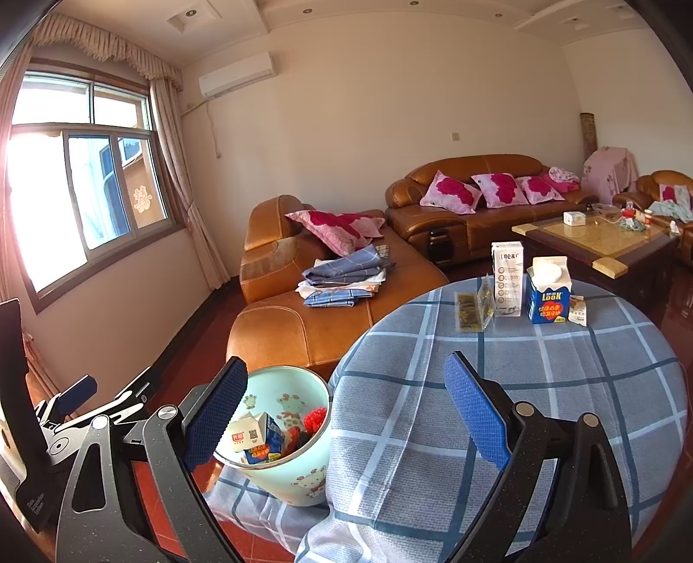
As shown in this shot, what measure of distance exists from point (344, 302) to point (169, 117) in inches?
102.00

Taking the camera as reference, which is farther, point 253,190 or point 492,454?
point 253,190

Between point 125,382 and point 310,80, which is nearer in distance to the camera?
point 125,382

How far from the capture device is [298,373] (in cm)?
45.1

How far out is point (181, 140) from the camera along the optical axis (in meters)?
2.110

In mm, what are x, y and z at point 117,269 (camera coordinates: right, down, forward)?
(-1518, -102, 1324)

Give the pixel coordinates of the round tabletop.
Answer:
[563,390]

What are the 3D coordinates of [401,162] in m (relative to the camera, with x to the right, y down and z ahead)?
(0.610, -1.267, 2.542)

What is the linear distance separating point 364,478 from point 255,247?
1.440 m

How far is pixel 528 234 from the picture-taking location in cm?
119.4

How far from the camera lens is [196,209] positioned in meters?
2.353

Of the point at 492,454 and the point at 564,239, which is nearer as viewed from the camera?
the point at 492,454

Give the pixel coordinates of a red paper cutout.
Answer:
(143, 198)

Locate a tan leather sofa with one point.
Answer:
(312, 321)

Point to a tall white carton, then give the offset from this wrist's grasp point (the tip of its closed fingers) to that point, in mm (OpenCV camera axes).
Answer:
(508, 278), offset (279, -46, 263)

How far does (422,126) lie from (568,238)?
2026mm

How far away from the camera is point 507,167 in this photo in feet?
7.256

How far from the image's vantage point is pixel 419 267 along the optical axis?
1207 millimetres

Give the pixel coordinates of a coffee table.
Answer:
(602, 243)

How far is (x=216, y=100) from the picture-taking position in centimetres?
213.7

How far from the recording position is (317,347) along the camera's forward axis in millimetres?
967

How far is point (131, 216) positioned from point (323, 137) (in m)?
1.939

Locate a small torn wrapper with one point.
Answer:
(577, 310)
